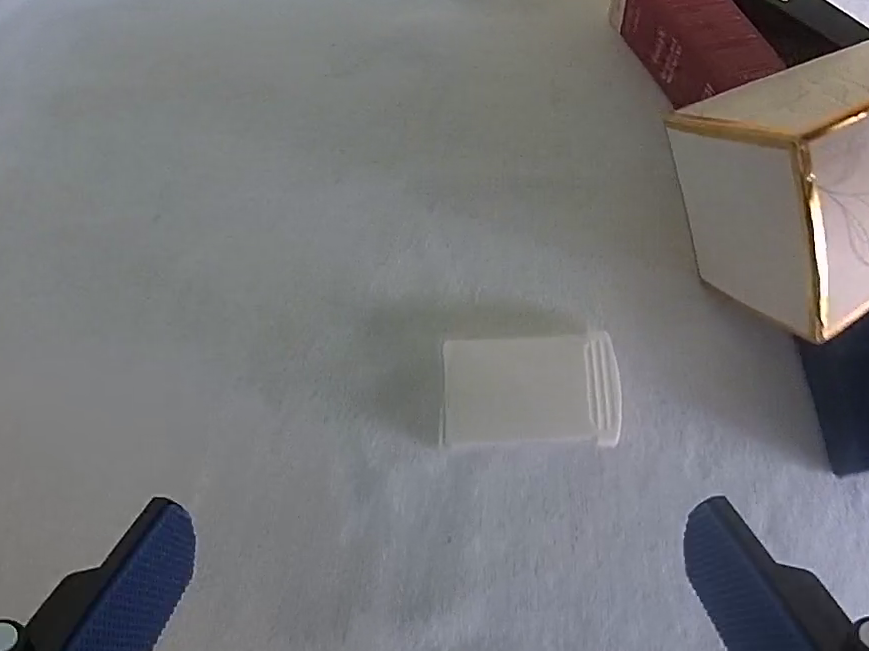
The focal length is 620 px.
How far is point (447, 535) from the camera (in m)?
0.14
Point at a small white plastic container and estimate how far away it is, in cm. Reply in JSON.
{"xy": [530, 391], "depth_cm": 14.8}
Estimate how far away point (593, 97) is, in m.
0.18
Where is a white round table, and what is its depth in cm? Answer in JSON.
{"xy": [238, 121], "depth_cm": 18.2}
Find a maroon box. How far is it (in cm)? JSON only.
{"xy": [688, 21], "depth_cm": 15.1}
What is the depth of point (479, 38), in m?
0.19
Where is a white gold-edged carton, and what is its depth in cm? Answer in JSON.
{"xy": [848, 191], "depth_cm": 10.2}
